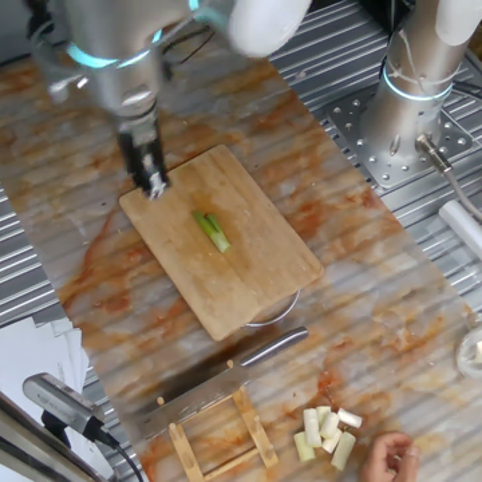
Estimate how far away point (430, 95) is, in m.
1.08
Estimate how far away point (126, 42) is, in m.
0.65
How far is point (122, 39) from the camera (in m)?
0.65
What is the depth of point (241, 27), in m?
0.61
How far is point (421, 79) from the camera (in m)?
1.04
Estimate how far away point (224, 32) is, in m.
0.64
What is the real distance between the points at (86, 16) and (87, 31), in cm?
2.0
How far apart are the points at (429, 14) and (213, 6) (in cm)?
44.1
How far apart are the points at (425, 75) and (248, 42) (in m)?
0.50
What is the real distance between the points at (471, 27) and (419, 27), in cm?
7.9
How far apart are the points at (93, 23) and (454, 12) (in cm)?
53.6
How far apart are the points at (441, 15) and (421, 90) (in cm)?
17.0
